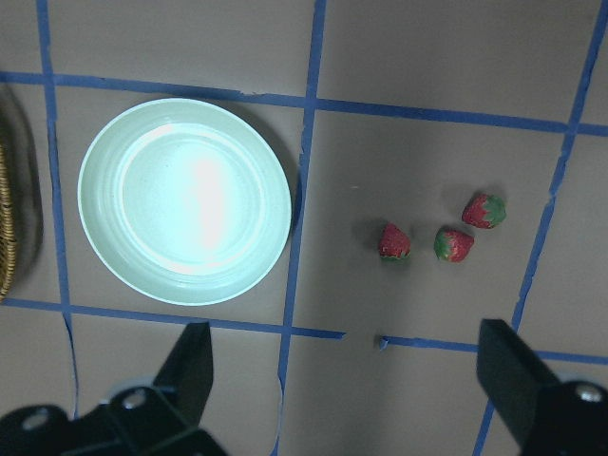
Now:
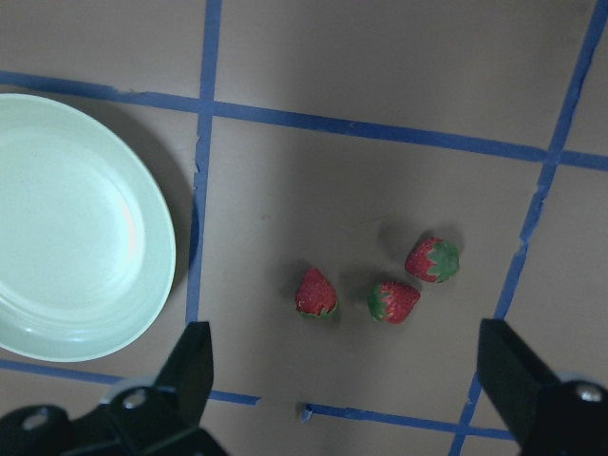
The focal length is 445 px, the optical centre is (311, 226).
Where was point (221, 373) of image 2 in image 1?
[315, 314]
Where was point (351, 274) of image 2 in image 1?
[419, 227]
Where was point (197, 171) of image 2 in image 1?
[302, 152]
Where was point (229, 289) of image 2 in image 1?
[324, 244]
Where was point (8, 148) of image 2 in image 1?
[160, 141]
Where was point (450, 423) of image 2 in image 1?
hidden
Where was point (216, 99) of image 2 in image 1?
[318, 96]
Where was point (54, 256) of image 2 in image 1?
[190, 223]
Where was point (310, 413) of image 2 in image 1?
[386, 343]
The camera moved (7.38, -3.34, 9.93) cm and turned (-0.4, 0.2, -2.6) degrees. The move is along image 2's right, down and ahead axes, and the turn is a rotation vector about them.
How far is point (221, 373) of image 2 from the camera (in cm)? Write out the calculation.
In image 1: (315, 314)
Lens distortion: small
Corrected for the turn = (315, 314) rotated by (0.4, -0.2, 2.6) degrees = (310, 311)
Parallax in x = 310 − 221 = 89 px
Pixels from centre = 310 − 311 = -1 px
Depth = (focal length × move right − pixels from centre × move ahead) / parallax = (445 × 7.38 − (-1) × 9.93) / 89 = (3284.1 − (-9.93)) / 89 = 3294.03 / 89 = 37.0 cm
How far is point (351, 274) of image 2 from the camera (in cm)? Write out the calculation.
In image 1: (419, 227)
Lens distortion: small
Corrected for the turn = (419, 227) rotated by (0.4, -0.2, 2.6) degrees = (417, 229)
Parallax in x = 417 − 351 = 66 px
Pixels from centre = 417 − 311 = 106 px
Depth = (focal length × move right − pixels from centre × move ahead) / parallax = (445 × 7.38 − 106 × 9.93) / 66 = (3284.1 − 1052.58) / 66 = 2231.52 / 66 = 33.8 cm
